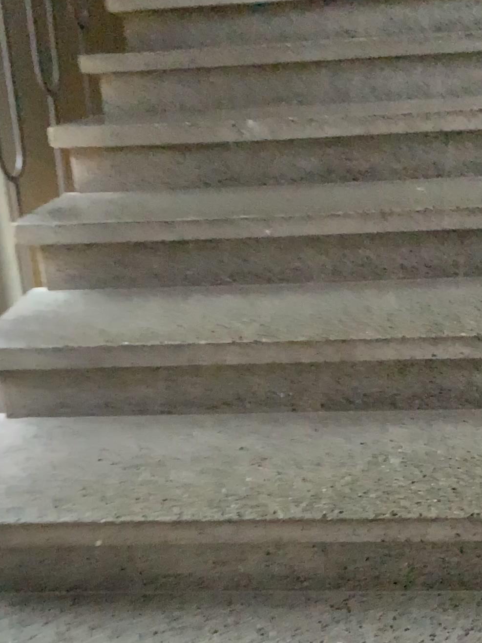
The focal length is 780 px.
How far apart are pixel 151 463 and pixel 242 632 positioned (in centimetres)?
32

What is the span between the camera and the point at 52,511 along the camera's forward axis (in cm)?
121

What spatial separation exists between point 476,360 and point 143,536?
26.9 inches

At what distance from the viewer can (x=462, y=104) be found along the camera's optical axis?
6.30ft

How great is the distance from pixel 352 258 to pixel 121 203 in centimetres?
55

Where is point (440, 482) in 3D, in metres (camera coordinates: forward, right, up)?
(1.21, 0.31, -0.25)

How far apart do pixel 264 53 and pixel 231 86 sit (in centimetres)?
12

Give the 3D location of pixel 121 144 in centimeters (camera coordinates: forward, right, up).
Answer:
(192, -29, 43)

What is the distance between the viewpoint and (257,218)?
1.71 metres

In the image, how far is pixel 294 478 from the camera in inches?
49.2

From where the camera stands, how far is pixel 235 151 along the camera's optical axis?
1958 millimetres

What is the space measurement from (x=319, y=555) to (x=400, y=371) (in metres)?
0.39

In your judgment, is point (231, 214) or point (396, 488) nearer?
point (396, 488)

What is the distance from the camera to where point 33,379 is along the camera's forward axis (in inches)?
58.5

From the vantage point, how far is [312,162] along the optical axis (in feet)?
6.25

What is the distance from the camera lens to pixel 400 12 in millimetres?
2271

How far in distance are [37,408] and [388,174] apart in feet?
3.23

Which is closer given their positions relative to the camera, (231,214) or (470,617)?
(470,617)

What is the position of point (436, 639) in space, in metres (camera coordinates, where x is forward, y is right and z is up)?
(1.12, 0.28, -0.46)

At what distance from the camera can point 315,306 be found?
145 cm
